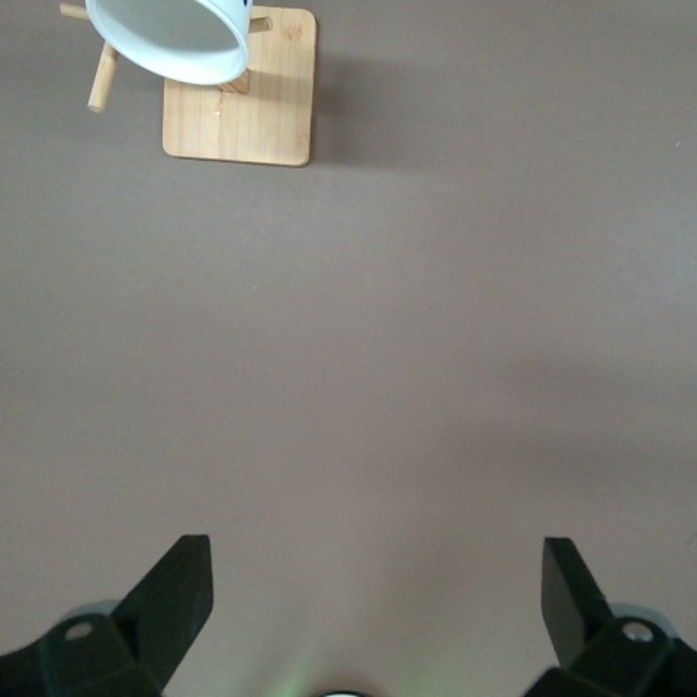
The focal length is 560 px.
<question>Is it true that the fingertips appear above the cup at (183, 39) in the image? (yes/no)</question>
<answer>No.</answer>
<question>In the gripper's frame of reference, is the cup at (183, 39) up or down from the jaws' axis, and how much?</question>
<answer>26.0 cm up.</answer>
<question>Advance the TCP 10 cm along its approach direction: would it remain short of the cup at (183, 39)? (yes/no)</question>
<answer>Yes.</answer>
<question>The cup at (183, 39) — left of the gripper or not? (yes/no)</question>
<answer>Yes.</answer>
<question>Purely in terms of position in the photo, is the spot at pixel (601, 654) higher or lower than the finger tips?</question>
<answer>Lower.</answer>
